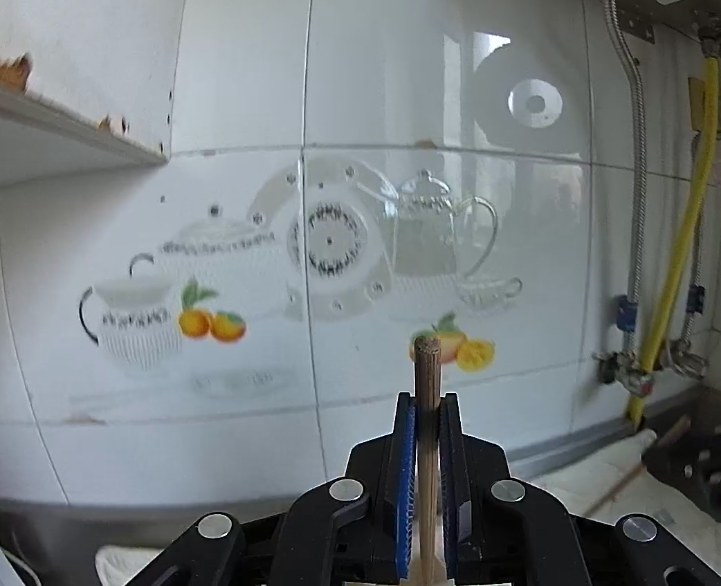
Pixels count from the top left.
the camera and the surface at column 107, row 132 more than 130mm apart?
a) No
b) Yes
b

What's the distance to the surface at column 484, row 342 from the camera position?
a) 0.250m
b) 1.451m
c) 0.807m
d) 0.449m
d

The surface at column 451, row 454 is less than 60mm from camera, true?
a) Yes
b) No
b

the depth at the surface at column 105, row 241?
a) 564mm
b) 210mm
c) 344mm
c

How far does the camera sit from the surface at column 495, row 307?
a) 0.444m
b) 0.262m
a

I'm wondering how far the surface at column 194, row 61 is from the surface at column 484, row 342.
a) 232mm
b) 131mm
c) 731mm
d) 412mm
d

